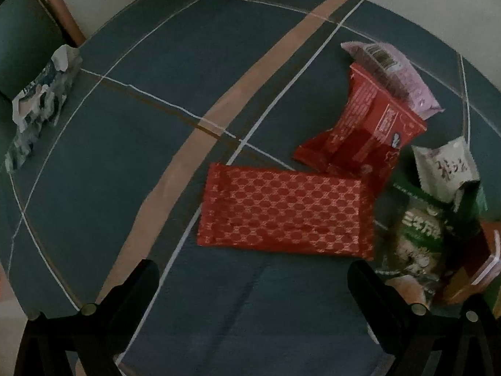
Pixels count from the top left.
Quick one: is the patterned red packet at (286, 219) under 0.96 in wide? Nope
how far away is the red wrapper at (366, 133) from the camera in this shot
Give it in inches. 4.8 in
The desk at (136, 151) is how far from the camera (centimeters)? 17.8 cm
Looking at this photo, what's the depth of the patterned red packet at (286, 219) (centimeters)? 14.3 cm
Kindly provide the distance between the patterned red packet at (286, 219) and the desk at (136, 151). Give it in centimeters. 14.1 cm
